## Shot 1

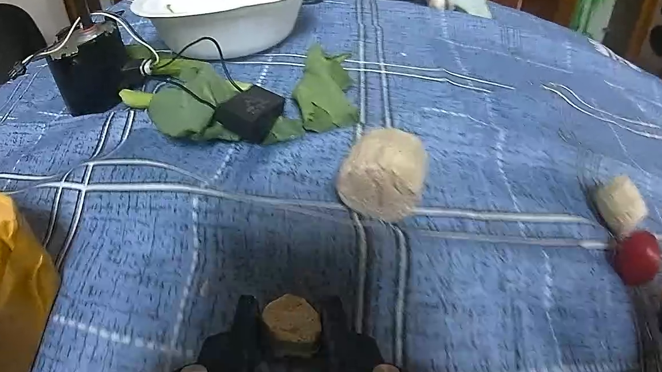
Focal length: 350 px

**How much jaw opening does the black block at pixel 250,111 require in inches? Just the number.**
1.1

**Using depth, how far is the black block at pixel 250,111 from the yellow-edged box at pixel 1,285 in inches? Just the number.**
5.5

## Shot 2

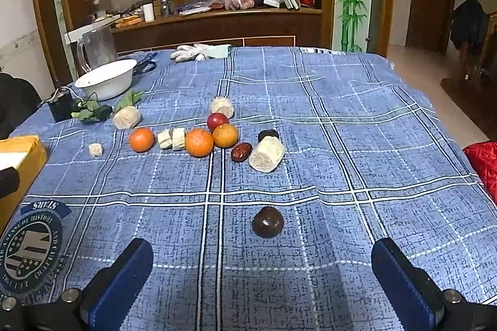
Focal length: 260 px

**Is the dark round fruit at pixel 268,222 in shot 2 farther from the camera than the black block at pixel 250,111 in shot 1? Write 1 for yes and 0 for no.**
1

